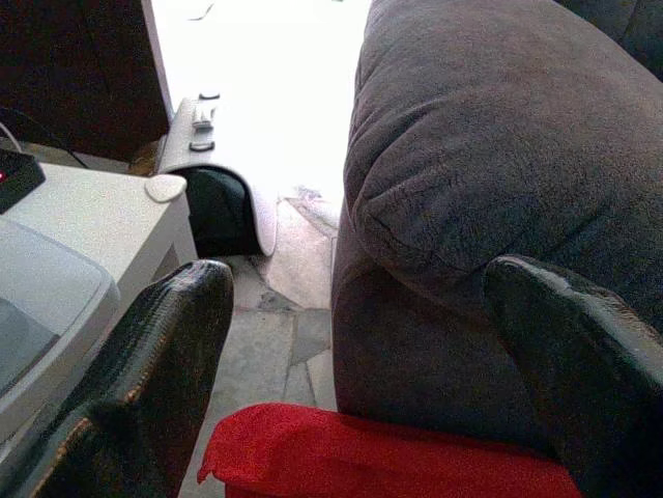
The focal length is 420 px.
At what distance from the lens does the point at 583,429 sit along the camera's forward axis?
7.0cm

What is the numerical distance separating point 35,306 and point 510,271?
0.346 metres

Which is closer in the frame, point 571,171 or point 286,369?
point 571,171

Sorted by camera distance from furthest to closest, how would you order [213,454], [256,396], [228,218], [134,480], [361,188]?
[228,218]
[256,396]
[213,454]
[361,188]
[134,480]

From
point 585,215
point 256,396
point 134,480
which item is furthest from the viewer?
point 256,396

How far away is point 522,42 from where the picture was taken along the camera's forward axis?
244 millimetres

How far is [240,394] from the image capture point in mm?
715

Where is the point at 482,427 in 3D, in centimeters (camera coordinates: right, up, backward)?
(12.8, -15.7, -36.8)

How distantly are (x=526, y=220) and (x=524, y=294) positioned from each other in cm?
10.3

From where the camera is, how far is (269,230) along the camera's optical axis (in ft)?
2.878

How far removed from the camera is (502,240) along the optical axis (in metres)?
0.183

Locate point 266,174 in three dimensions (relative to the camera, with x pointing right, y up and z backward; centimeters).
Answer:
(-13.2, 14.1, -79.2)

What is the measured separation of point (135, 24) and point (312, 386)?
81.3 centimetres

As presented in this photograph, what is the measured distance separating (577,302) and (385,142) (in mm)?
152

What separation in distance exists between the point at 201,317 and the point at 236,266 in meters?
0.828

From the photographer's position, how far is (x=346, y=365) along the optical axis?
348 millimetres

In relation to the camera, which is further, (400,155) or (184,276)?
(400,155)

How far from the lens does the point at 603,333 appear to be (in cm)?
6.6

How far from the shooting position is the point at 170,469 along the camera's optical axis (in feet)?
0.225

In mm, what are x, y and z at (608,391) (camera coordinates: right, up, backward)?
(41, -22, -64)

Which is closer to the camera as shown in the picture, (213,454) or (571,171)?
(571,171)

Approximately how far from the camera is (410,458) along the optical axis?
34.8cm

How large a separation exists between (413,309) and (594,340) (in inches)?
7.91
